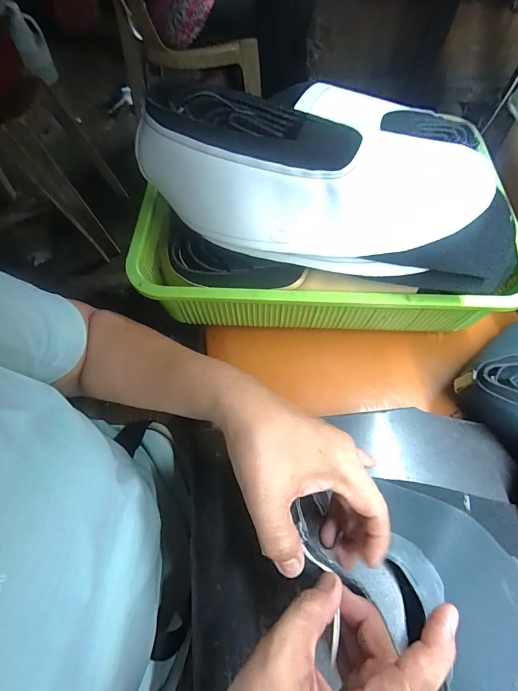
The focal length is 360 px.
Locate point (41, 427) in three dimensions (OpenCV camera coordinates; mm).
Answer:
(-143, 54, 238)

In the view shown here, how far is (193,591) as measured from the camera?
30.0 cm

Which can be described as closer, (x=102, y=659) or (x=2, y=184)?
(x=102, y=659)

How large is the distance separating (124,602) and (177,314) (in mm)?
272

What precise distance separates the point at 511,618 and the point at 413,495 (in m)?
0.108

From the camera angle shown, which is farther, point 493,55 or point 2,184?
point 2,184

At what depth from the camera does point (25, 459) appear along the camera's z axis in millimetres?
222

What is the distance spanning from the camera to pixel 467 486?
338 millimetres

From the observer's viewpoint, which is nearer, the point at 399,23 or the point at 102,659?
the point at 102,659

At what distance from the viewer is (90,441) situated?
265 millimetres

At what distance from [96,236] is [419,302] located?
979 mm

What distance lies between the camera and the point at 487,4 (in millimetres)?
838

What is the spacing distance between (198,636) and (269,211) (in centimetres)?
34.5

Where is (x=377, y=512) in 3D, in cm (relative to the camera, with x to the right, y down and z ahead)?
(7.6, 10.7, 23.1)

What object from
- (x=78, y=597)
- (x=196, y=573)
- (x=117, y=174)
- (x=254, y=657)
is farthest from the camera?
(x=117, y=174)

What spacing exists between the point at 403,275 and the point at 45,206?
4.370 feet

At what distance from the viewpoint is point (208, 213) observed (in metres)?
0.311

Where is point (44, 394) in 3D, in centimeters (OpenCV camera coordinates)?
(-14.7, 3.4, 24.9)

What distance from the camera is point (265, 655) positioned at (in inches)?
7.72

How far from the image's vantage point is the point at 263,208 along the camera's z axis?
30.0cm

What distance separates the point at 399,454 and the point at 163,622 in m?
0.270

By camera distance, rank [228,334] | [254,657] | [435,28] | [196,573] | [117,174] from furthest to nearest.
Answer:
[117,174], [435,28], [228,334], [196,573], [254,657]

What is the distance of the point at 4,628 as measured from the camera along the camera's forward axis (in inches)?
7.61
